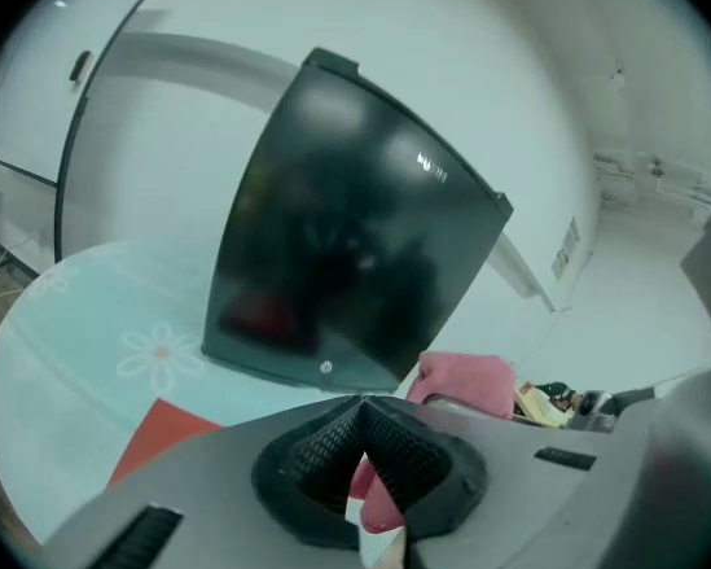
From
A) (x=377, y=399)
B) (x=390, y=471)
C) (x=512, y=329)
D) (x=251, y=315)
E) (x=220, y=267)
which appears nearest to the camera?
(x=390, y=471)

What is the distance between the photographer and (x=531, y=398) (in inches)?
32.23

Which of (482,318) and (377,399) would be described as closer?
(377,399)

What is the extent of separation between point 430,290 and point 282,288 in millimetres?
221

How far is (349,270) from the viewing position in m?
0.255

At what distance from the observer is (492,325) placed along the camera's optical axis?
1.410m

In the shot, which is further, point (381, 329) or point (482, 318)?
point (482, 318)

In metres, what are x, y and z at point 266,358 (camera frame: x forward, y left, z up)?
(0.275, 0.138, -0.112)

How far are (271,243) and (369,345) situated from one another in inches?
8.44

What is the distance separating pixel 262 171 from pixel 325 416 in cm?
23.5

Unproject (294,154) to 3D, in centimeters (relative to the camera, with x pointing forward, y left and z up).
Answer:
(18.9, 6.7, 14.2)

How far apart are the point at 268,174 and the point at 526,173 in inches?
51.80

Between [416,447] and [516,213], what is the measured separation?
129.8 centimetres

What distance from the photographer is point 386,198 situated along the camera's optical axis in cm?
22.7

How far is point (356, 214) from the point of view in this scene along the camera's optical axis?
0.229m

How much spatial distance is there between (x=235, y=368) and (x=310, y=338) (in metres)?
0.152

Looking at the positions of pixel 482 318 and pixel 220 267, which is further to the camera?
pixel 482 318

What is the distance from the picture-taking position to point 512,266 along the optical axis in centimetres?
119.5

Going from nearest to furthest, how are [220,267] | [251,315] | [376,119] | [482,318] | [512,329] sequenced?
1. [376,119]
2. [220,267]
3. [251,315]
4. [482,318]
5. [512,329]

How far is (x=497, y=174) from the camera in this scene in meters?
0.766

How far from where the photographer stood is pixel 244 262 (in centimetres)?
22.3

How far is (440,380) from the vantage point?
0.102 m

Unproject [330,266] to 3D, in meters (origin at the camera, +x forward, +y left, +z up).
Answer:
(0.248, 0.031, 0.023)
